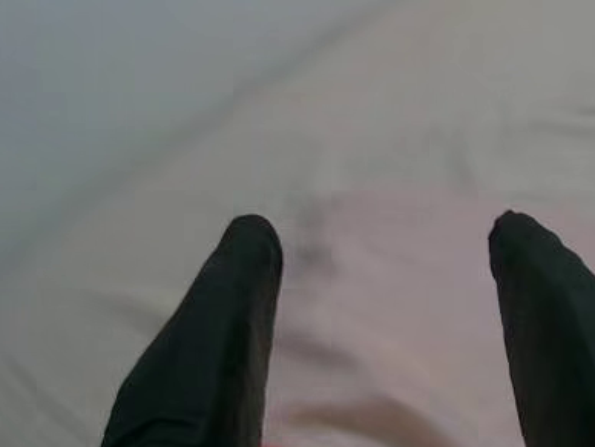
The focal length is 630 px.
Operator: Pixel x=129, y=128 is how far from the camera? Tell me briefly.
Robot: Pixel x=129, y=128 lies at roughly 84.3 centimeters from the camera.
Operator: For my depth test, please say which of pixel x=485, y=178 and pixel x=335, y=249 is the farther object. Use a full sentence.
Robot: Looking at pixel x=485, y=178 and pixel x=335, y=249, the one further back is pixel x=485, y=178.
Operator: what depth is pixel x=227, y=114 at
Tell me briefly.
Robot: Along the camera's viewing axis, pixel x=227, y=114 is 87.9 centimeters out.
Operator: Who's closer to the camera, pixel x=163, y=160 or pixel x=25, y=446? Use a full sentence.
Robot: In the comparison between pixel x=163, y=160 and pixel x=25, y=446, the closer to the camera is pixel x=25, y=446.
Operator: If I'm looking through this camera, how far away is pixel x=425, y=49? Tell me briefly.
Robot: By my estimate, pixel x=425, y=49 is 83.9 centimeters from the camera.
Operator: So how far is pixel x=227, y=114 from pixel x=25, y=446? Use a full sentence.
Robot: A straight line from pixel x=227, y=114 to pixel x=25, y=446 would be 48.2 centimeters long.
